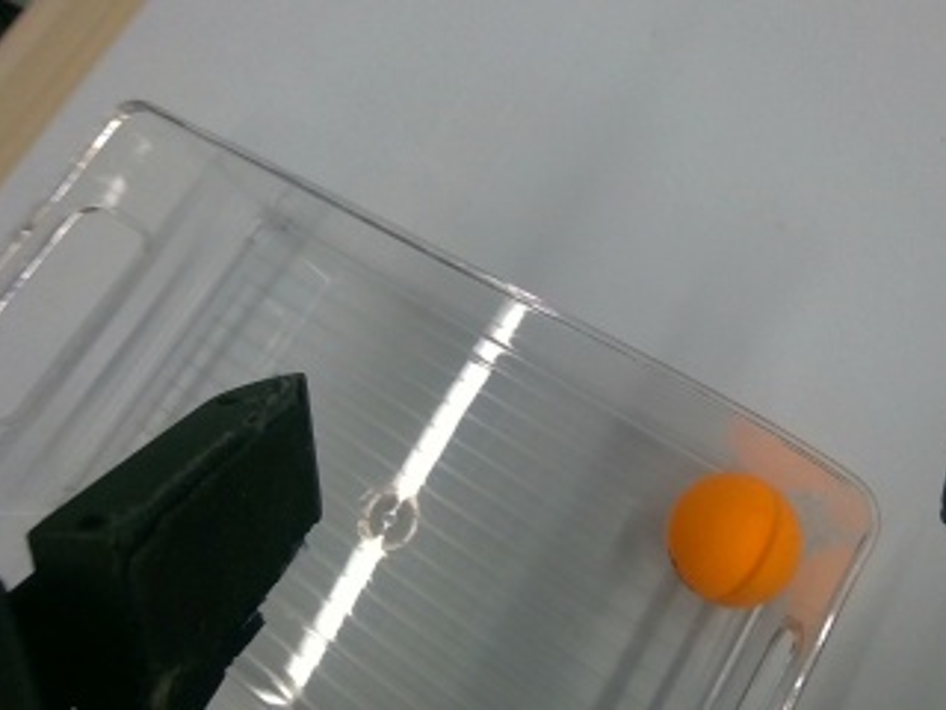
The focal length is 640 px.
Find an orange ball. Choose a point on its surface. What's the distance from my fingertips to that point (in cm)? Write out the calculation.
Where the fingertips would meet: at (628, 397), depth: about 11.4 cm
Orange ball: at (737, 536), depth: about 18.1 cm
Forward = object depth - fingertip depth = 18.1 - 11.4 = 6.7 cm
Right of the fingertips: about 3.7 cm
Down from the fingertips: about 4.4 cm
Total distance = sqrt(forward^2 + right^2 + down^2) = sqrt(6.7^2 + 3.7^2 + 4.4^2) = 8.8 cm
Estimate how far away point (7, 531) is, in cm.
26.1
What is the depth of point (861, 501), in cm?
22.3
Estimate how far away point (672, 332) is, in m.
0.247
